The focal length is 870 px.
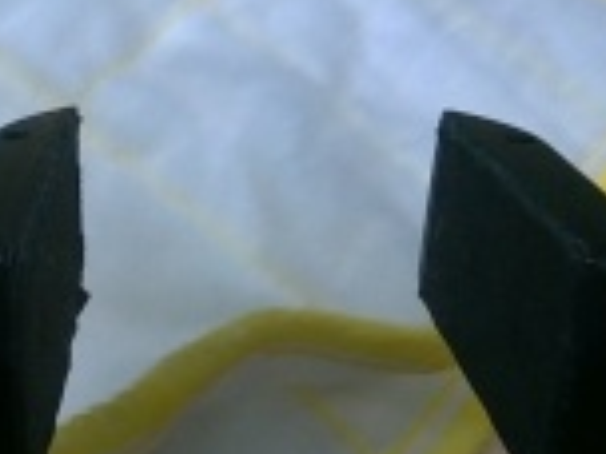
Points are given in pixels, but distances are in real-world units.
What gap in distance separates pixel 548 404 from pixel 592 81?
0.138 metres

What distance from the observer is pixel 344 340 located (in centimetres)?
15.8

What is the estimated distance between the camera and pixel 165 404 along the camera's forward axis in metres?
0.151

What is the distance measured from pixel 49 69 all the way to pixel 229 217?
0.043m

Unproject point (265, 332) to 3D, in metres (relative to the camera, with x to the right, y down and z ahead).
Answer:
(-0.007, 0.018, 0.156)

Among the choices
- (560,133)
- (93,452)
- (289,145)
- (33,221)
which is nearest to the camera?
(33,221)

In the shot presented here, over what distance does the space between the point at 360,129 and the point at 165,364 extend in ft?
0.202

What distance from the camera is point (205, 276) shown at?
156 millimetres

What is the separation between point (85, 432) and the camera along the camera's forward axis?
14.4 cm

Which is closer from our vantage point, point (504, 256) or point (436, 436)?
point (504, 256)

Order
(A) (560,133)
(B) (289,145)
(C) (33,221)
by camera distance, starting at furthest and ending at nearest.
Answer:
(A) (560,133) > (B) (289,145) > (C) (33,221)

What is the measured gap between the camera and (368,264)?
16.4 centimetres

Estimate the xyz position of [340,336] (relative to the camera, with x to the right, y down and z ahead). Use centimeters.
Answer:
(0.6, 1.9, 15.8)

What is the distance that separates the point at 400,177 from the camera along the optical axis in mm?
175

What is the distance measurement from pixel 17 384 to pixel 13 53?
9.9 centimetres

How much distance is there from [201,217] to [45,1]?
5.2cm

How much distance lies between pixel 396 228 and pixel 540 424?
0.096 m

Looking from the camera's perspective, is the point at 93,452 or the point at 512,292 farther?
the point at 93,452

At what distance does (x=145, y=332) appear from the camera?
0.505 ft

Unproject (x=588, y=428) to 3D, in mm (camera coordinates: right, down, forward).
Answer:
(21, 15, 73)

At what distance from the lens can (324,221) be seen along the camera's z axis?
16.3cm

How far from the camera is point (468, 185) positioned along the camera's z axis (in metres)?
0.086

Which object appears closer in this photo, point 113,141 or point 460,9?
point 113,141
